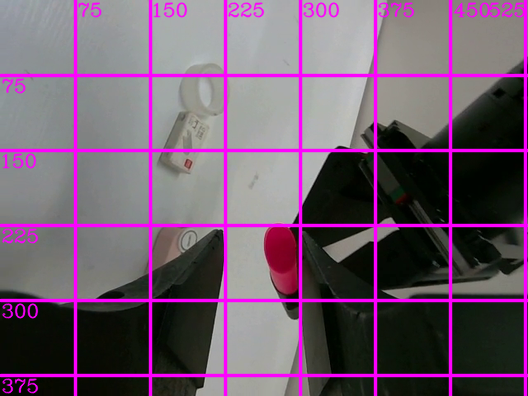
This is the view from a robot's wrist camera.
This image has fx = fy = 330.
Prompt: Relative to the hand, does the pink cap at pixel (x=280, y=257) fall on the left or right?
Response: Right.

